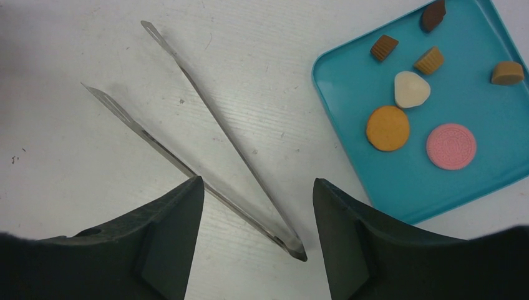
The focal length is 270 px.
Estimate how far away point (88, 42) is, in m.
0.296
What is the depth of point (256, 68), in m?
0.281
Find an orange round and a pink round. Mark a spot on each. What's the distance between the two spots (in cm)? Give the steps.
Orange round: pixel (387, 127), depth ≈ 25.8 cm
Pink round: pixel (451, 146), depth ≈ 25.5 cm
Difference in the image plane ≈ 6.2 cm
Depth difference = 25.8 - 25.5 = 0.3 cm
Distance = √(difference in the image plane² + depth difference²) = √(6.2² + 0.3²) = 6.2 cm
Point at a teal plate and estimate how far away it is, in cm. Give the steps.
Pixel: (399, 181)
Edges: (394, 20), (478, 197)
Size in the image = √((478 - 394)² + (197 - 20)²) = 196 px
Physical size ≈ 19.2 cm
Distance from the camera = focal length · physical size / size in the image = 270 · 19.2 / 196 = 26.4 cm
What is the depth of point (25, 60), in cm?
30.1
